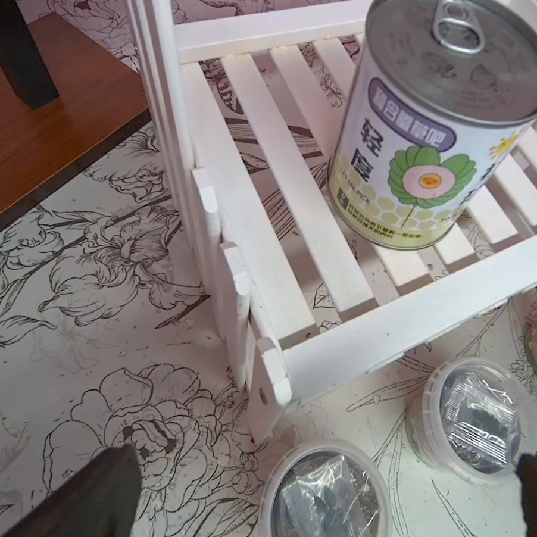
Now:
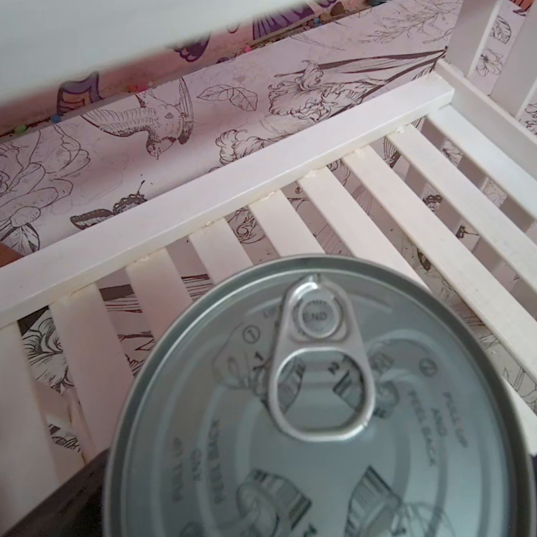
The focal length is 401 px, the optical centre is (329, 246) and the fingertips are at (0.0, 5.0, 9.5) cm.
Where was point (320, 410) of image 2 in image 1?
[459, 42]
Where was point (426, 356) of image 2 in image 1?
[508, 40]
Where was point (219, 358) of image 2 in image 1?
[407, 12]
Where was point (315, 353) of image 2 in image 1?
[454, 23]
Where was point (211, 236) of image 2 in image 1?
[329, 47]
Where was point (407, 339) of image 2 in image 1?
[500, 31]
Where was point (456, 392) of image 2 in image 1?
[523, 54]
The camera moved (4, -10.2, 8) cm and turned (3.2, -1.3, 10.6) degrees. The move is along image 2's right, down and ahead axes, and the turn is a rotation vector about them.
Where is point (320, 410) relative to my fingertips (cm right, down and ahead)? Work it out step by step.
In image 1: (459, 42)
Lens distortion: small, but non-square pixels can throw off triangulation
Depth ≈ 7.5 cm
Right of the camera ≈ -0.2 cm
Down from the camera ≈ 2.9 cm
From the fingertips = (right, down, depth) - fingertips = (-0.2, 2.9, 7.5) - (0.0, 5.0, 9.5) = (-0.2, -2.1, -2.0) cm
Is that point where the fingertips would close? no
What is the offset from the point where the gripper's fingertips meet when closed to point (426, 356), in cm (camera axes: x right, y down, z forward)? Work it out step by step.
In image 1: (508, 40)
Lens distortion: small, but non-square pixels can throw off triangulation
Depth ≈ 8.1 cm
Right of the camera = (x - centre x) × depth / focal length = (426 - 329) × 8.1 / 401 = 2.0 cm
Down from the camera = (y - centre y) × depth / focal length = (356 - 246) × 8.1 / 401 = 2.2 cm
From the fingertips = (right, down, depth) - fingertips = (2.0, 2.2, 8.1) - (0.0, 5.0, 9.5) = (2.0, -2.8, -1.4) cm
Is that point where the fingertips would close? no
